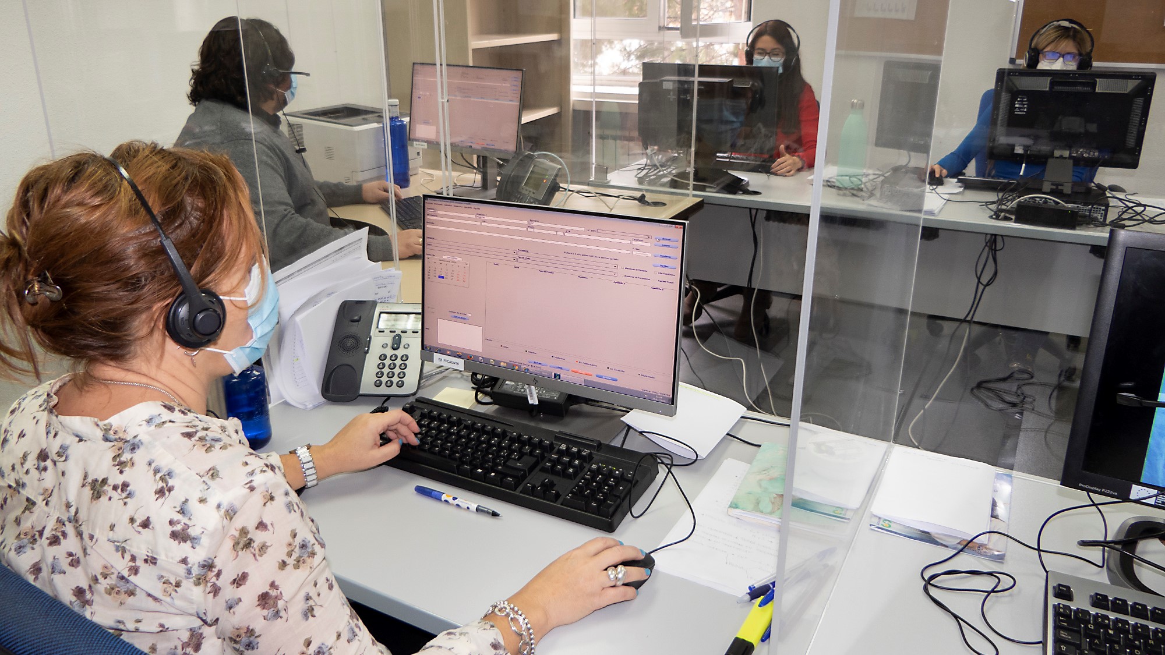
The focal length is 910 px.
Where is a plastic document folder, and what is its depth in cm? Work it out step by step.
Pixel: (935, 493)
Edges: (881, 484), (990, 502)
Apparent size = √((990 - 881)² + (502 - 484)²) = 110 px
Real size ≈ 17.4 cm
Distance from the camera = focal length · real size / apparent size = 910 · 17.4 / 110 = 143.9 cm
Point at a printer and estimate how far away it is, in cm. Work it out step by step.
Pixel: (343, 142)
Edges: (286, 125), (419, 166)
Apparent size = √((419 - 286)² + (166 - 125)²) = 139 px
Real size ≈ 35.6 cm
Distance from the camera = focal length · real size / apparent size = 910 · 35.6 / 139 = 233.1 cm
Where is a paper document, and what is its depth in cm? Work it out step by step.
Pixel: (720, 540)
Edges: (715, 587), (728, 459)
Apparent size = √((728 - 715)² + (587 - 459)²) = 129 px
Real size ≈ 18.9 cm
Distance from the camera = focal length · real size / apparent size = 910 · 18.9 / 129 = 133.3 cm
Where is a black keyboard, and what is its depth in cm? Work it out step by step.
Pixel: (525, 463)
Edges: (404, 444), (642, 493)
Apparent size = √((642 - 404)² + (493 - 444)²) = 243 px
Real size ≈ 39.8 cm
Distance from the camera = focal length · real size / apparent size = 910 · 39.8 / 243 = 149.0 cm
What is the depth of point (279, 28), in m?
2.15
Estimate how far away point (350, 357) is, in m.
1.80
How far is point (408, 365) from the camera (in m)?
1.82
